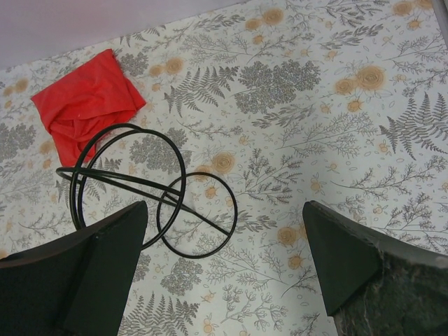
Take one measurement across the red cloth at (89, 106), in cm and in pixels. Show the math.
True size ~ 18.6 cm
Opposite edges: (50, 132), (129, 81)
Size in the image = sqrt((129 - 50)**2 + (132 - 81)**2) = 94 px
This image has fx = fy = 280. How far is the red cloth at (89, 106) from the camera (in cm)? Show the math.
Distance = focal length * true size / size in the image = 280 * 18.6 / 94 = 55.4 cm
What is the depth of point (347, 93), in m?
0.452
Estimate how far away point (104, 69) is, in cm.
56.0
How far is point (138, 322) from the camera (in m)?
0.445
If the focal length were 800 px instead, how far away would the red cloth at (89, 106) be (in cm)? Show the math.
Distance = focal length * true size / size in the image = 800 * 18.6 / 94 = 158.3 cm
